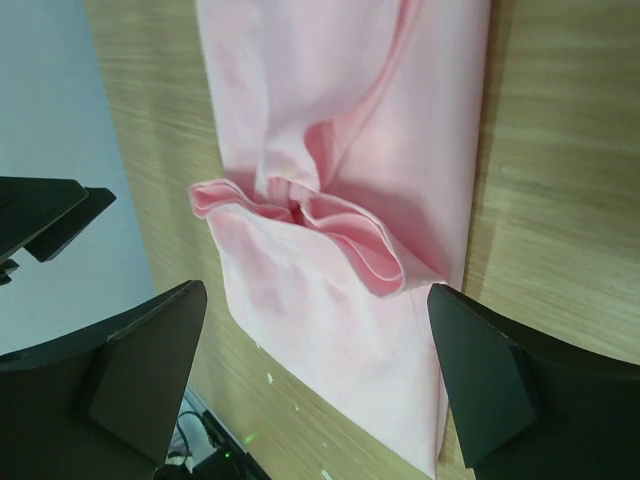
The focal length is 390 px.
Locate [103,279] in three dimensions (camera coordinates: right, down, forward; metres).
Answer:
(-0.389, 0.071, 0.693)

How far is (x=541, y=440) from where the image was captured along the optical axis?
73 millimetres

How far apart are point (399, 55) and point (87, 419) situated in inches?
7.58

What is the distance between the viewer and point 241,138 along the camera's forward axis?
313 millimetres

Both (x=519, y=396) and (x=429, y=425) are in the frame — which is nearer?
(x=519, y=396)

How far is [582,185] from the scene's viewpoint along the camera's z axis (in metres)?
0.16

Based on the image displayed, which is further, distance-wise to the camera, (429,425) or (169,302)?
(429,425)

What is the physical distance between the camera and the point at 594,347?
173 mm

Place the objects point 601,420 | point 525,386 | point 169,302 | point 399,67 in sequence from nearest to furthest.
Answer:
point 601,420, point 525,386, point 169,302, point 399,67

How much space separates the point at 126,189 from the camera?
0.67 m

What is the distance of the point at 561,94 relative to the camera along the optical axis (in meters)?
0.15

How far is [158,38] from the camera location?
14.91 inches

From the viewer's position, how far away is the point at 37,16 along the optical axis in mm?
517

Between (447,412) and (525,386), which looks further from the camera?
(447,412)

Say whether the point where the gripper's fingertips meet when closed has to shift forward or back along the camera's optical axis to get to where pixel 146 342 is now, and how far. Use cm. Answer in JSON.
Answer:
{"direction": "back", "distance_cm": 4.9}

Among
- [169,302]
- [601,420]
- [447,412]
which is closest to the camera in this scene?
[601,420]

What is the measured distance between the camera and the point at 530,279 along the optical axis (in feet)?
0.60

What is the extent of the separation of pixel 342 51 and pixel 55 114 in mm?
537

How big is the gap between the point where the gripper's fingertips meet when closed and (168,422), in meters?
0.07

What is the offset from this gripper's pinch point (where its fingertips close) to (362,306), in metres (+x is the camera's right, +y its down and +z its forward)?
(0.031, 0.028, 0.117)

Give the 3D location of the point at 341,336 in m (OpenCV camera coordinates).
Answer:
(0.015, 0.074, 0.297)

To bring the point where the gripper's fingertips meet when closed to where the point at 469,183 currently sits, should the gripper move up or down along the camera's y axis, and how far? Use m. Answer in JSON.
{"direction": "up", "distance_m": 0.045}

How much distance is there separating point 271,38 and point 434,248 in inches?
6.74

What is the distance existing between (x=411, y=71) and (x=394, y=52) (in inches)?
0.52

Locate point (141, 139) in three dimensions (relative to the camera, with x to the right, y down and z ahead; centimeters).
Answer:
(-23.3, -12.9, 50.3)

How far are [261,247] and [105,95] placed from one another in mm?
448

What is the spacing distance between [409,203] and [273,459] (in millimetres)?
464
